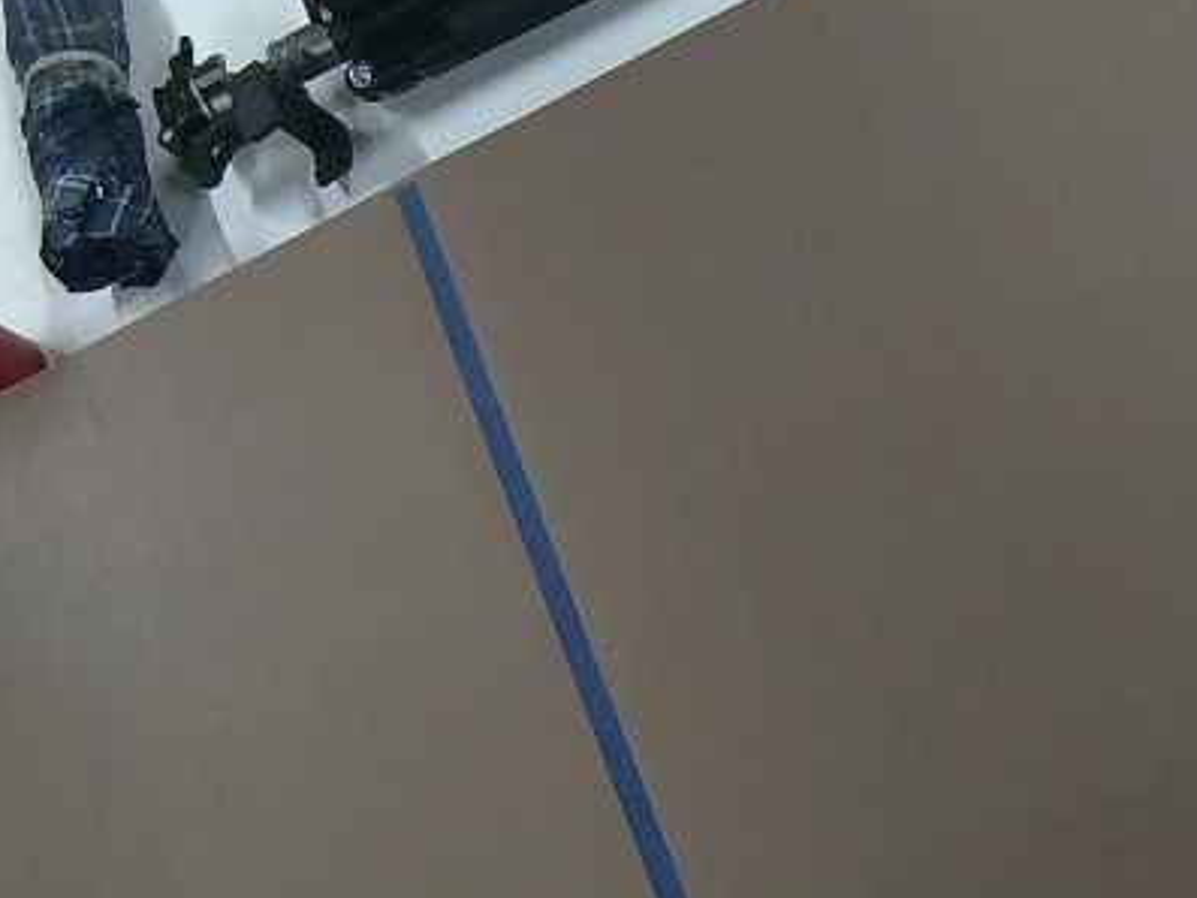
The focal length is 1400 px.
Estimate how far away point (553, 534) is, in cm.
51.3
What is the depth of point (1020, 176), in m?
0.489
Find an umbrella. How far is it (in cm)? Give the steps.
Position in the image: (107, 236)
Edge pixels: (22, 86), (126, 68)
Span in the image = sqrt((126 - 22)^2 + (86 - 68)^2) = 106 px
Physical span ≈ 5.0 cm
Distance from the camera = focal length * physical span / span in the image = 1400 * 5.0 / 106 = 66.0 cm
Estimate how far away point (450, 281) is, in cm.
54.4
